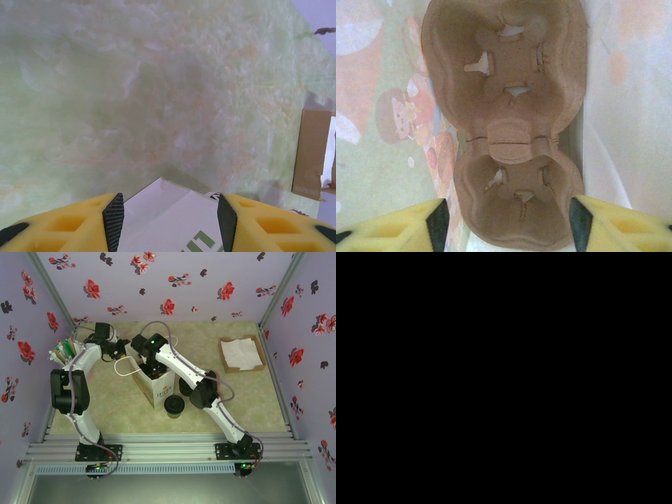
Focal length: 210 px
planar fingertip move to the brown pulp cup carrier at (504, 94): Left by 0.3 centimetres, then up by 2.4 centimetres
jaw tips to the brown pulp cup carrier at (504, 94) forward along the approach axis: 9.7 centimetres
